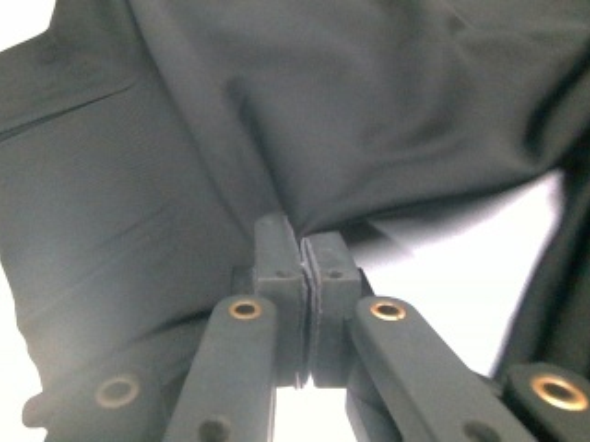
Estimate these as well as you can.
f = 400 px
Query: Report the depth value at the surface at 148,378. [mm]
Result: 54 millimeters
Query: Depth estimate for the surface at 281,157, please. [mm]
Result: 130 millimeters
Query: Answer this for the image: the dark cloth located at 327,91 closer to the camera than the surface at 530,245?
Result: no
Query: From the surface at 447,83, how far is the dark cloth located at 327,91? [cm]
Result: 3.9 centimeters
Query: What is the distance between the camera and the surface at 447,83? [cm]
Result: 13.5 centimeters
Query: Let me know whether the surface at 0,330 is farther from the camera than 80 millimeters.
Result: yes
